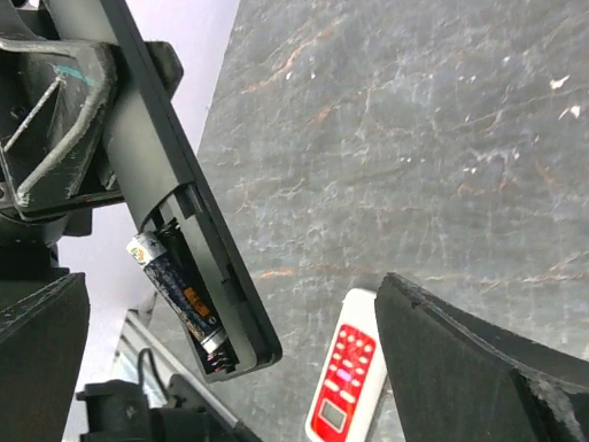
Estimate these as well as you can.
Relative to my fingers, the black remote at pixel (x=137, y=122) is on my left.
The gripper's remaining advance to be level with the black remote at pixel (x=137, y=122) is 0.038 metres.
